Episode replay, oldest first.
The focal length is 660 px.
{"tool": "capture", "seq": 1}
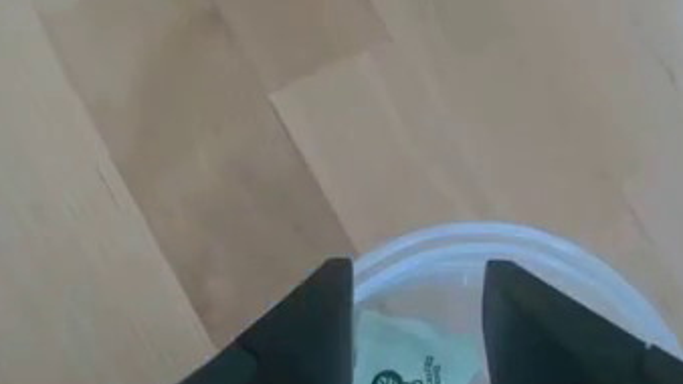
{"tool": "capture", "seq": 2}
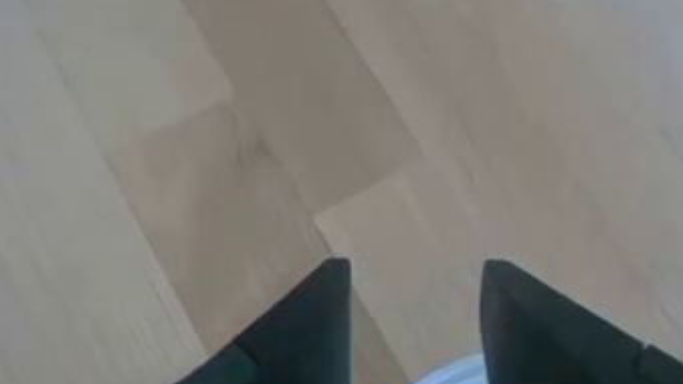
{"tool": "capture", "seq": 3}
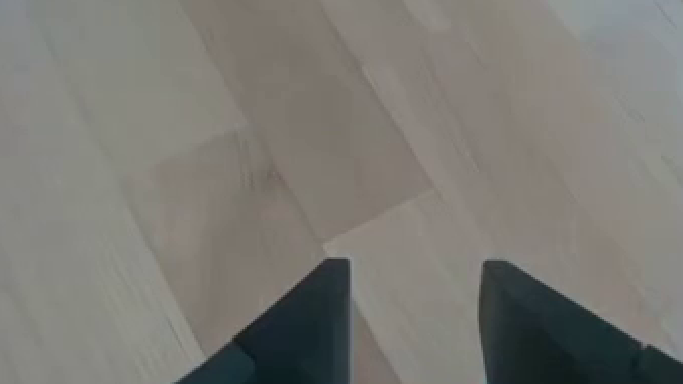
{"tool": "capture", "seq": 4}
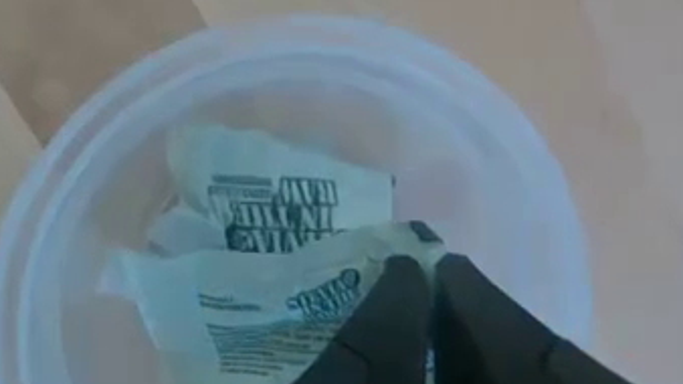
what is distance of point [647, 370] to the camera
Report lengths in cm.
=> 18.2
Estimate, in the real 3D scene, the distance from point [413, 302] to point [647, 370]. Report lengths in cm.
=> 12.6
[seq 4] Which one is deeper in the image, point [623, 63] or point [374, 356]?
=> point [623, 63]
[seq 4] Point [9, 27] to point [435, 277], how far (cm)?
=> 11.1
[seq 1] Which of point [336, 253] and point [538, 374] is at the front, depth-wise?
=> point [538, 374]
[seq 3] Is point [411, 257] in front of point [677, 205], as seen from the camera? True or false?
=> True
